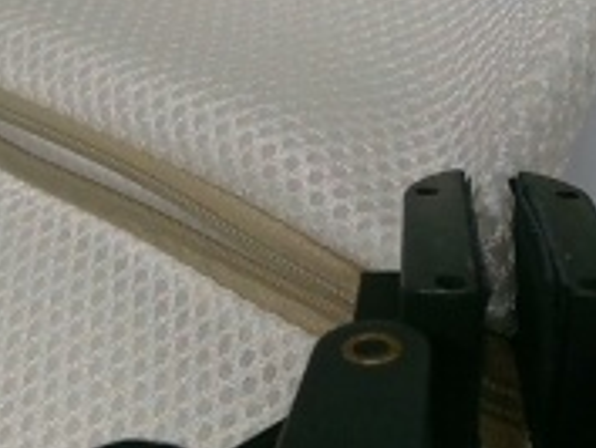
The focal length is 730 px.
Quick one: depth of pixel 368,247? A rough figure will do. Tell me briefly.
The depth is 115 mm.
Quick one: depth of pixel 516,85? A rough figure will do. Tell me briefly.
The depth is 130 mm.
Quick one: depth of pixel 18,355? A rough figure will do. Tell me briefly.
The depth is 135 mm.
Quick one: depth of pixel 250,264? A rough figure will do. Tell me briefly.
The depth is 129 mm.
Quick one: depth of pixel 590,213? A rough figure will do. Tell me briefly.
The depth is 87 mm.
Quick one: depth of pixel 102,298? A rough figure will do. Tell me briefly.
The depth is 136 mm.
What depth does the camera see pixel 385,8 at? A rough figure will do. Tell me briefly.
Somewhere near 172 mm.
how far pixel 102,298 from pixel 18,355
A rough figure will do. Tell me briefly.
Close to 16 mm.
